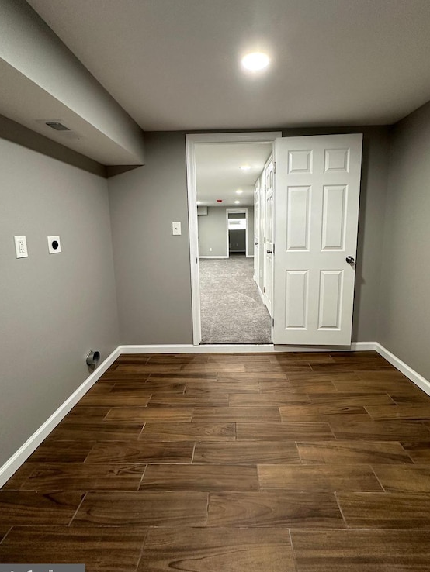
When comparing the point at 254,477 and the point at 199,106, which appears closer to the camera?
the point at 254,477

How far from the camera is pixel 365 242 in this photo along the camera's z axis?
247cm

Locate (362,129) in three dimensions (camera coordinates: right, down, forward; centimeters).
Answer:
(138, -148, 226)

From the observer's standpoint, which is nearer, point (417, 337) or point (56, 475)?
point (56, 475)

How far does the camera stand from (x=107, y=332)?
259cm

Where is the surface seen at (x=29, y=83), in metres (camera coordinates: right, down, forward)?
(-0.77, -0.84, 1.05)

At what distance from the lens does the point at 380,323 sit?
8.57 ft

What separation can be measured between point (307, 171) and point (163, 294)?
6.07ft

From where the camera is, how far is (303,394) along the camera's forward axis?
2.08m

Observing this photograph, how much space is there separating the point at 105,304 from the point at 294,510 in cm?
209

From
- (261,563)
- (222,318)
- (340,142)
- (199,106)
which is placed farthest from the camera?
(222,318)

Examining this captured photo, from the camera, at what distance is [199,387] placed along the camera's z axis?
2.22 meters

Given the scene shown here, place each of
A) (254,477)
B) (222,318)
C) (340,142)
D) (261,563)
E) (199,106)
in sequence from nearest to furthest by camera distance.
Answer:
(261,563)
(254,477)
(199,106)
(340,142)
(222,318)

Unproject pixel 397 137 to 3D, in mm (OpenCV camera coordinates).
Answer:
(1651, -1348, 2172)

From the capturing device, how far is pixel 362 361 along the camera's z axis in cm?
252

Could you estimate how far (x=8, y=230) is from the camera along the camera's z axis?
145 centimetres

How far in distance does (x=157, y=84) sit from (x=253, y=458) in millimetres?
2316

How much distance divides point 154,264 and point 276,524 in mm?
2124

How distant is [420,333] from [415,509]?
1282 millimetres

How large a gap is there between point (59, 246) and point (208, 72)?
4.89ft

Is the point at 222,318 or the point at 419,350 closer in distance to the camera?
the point at 419,350

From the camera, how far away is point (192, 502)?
1326mm

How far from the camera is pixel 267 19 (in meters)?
1.05
